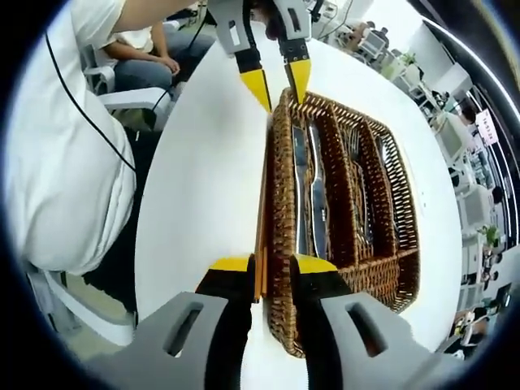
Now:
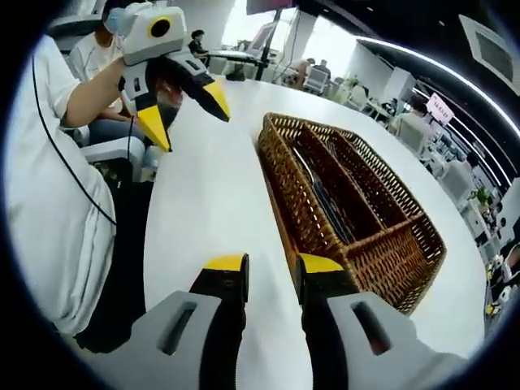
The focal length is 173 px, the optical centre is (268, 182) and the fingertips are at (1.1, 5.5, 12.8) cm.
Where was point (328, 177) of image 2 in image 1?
[333, 179]
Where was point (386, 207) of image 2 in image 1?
[382, 229]
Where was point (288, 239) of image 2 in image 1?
[260, 248]
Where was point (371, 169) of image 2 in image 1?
[388, 176]
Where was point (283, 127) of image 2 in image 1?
[306, 103]
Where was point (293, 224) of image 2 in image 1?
[272, 227]
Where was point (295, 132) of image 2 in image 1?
[318, 110]
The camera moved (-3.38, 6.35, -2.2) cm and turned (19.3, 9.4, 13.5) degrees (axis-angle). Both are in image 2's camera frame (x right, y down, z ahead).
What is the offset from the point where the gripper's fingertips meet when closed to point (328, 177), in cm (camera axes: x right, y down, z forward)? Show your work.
Same point in image 1: (333, 179)
Lens distortion: small
Without the rotation = (333, 179) rotated by (-19.3, -9.4, -13.5) degrees = (308, 225)
Parallax in y = 225 - 177 = 48 px
Pixels from centre = 225 - 182 = 43 px
Depth = (focal length * move down - pixels from centre * move ahead) / parallax = (173 * 6.35 - 43 * (-2.2)) / 48 = (1098.55 - (-94.6)) / 48 = 1193.15 / 48 = 24.9 cm
Right of the camera ~ 9.0 cm
Down from the camera ~ -0.8 cm
Offset = (right, down, depth) - fingertips = (9.0, -0.8, 24.9) - (1.1, 5.5, 12.8) = (7.9, -6.3, 12.1) cm
Between the fingers? no
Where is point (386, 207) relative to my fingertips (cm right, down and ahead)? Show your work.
Same point in image 1: (382, 229)
Lens distortion: noticeable, but triangulation still works here
Without the rotation = (382, 229) rotated by (-19.3, -9.4, -13.5) degrees = (371, 264)
Parallax in y = 264 - 207 = 57 px
Pixels from centre = 264 - 182 = 82 px
Depth = (focal length * move down - pixels from centre * move ahead) / parallax = (173 * 6.35 - 82 * (-2.2)) / 57 = (1098.55 - (-180.4)) / 57 = 1278.95 / 57 = 22.4 cm
Right of the camera ~ 18.4 cm
Down from the camera ~ 3.9 cm
Offset = (right, down, depth) - fingertips = (18.4, 3.9, 22.4) - (1.1, 5.5, 12.8) = (17.3, -1.6, 9.6) cm
Between the fingers? no
